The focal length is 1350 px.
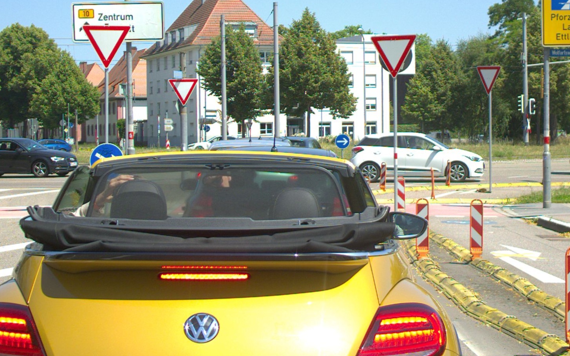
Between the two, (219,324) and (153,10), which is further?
(153,10)

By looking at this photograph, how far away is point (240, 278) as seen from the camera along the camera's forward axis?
432cm

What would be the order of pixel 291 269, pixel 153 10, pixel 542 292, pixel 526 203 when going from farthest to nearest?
pixel 526 203
pixel 153 10
pixel 542 292
pixel 291 269

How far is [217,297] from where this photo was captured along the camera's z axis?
4427 mm

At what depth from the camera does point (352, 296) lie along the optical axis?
445 centimetres

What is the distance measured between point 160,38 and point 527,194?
10.6 metres

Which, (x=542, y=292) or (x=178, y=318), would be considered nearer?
(x=178, y=318)

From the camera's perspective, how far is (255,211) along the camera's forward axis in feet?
18.2

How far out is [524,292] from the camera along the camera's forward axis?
43.9 ft

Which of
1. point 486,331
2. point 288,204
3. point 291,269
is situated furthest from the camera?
point 486,331

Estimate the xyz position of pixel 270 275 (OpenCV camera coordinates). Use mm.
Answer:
(-47, 315, 4389)

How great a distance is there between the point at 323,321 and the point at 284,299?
0.15m

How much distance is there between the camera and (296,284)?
4.41 m

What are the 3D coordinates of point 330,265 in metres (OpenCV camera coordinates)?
(0.15, 0.30, 4.61)

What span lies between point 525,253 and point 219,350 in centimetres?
1402

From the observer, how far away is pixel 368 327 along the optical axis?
14.3 ft

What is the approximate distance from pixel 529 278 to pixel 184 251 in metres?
10.3

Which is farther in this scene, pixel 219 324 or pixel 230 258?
pixel 230 258

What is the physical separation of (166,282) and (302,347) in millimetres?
476

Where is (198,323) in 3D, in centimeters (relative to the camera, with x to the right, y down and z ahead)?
(-27, 46, 429)

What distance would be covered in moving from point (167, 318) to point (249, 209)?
128cm

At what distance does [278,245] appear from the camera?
461 centimetres

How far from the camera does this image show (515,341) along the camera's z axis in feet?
33.7
